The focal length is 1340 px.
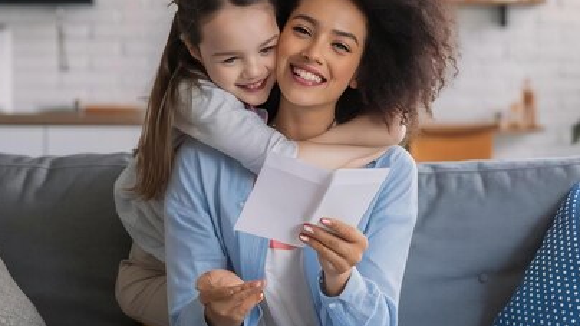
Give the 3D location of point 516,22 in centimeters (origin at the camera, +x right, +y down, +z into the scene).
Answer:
(114, -71, 672)

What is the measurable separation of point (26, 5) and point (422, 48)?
4.55m

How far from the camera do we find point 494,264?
2895 millimetres

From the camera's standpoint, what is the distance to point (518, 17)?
22.0 ft

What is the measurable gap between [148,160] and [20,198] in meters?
0.52

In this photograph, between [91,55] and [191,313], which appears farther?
[91,55]

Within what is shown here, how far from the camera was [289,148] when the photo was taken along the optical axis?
2473mm

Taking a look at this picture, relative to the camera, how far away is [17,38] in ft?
22.3

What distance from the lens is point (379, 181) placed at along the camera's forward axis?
2.18 meters

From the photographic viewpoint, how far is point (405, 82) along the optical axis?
251 centimetres

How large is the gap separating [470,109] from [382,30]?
430 centimetres

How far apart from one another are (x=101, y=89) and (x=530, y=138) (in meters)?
2.18

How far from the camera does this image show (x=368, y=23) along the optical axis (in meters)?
2.47

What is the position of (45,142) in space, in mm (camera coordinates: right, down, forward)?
(-996, -82, 5482)

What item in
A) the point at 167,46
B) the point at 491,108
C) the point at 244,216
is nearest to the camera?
the point at 244,216

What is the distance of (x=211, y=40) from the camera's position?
8.15ft

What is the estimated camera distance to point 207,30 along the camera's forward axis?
249 cm

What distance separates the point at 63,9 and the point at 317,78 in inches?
179

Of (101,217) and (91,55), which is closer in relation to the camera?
(101,217)

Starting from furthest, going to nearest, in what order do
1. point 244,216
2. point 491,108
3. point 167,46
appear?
point 491,108
point 167,46
point 244,216

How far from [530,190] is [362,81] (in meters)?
0.61

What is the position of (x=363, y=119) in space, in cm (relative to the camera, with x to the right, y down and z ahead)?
(14, -8, 256)
